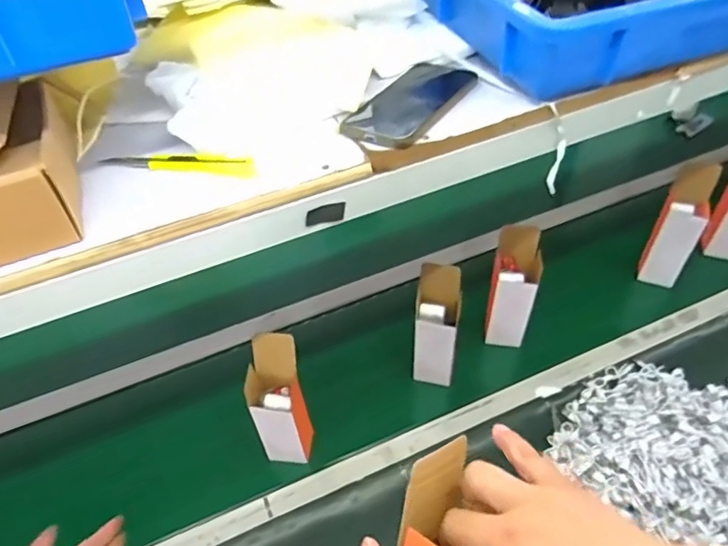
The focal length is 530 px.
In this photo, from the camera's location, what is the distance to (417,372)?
931 millimetres

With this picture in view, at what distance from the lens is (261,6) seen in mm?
563

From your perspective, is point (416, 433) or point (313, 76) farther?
point (416, 433)

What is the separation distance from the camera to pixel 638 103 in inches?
22.50

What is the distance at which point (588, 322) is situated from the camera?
3.663ft

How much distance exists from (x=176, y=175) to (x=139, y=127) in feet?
0.495

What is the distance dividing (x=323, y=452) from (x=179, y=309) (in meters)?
0.465

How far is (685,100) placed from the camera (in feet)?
4.633

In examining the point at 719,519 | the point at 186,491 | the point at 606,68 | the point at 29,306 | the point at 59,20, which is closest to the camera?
the point at 59,20

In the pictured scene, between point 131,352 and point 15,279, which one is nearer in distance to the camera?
point 15,279

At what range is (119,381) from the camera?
44.77 inches

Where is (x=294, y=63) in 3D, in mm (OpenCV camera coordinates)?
(-73, -220, 556)

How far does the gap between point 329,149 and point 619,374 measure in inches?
27.65

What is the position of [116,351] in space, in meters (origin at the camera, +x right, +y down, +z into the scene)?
(-0.546, 0.173, 1.160)

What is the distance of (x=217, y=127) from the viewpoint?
20.19 inches

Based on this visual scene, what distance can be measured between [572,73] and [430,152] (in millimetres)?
159

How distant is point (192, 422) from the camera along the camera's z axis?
116.1 cm

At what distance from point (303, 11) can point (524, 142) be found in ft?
0.910

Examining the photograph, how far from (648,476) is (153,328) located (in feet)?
3.278

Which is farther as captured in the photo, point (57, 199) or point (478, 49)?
point (478, 49)

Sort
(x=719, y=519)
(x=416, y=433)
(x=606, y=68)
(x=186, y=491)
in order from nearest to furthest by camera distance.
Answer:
(x=606, y=68)
(x=719, y=519)
(x=416, y=433)
(x=186, y=491)

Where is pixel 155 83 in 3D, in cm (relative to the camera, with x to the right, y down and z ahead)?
(-20.2, -18.3, 50.9)

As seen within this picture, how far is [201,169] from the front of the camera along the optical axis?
0.478 metres
